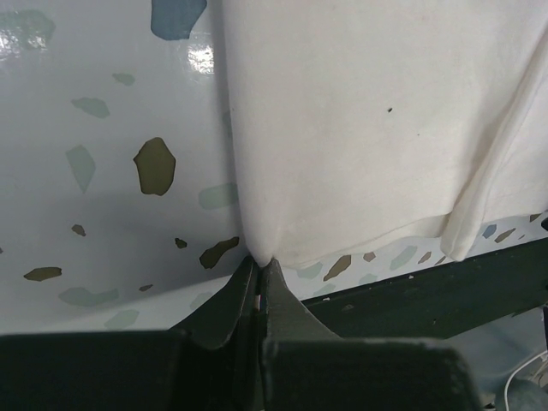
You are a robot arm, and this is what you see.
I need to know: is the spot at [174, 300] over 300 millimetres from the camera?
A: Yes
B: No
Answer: B
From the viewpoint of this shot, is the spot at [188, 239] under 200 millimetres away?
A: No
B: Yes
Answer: B
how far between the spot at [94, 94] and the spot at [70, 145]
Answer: 16 millimetres.
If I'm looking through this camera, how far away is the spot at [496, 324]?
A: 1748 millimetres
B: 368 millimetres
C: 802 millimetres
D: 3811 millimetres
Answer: B
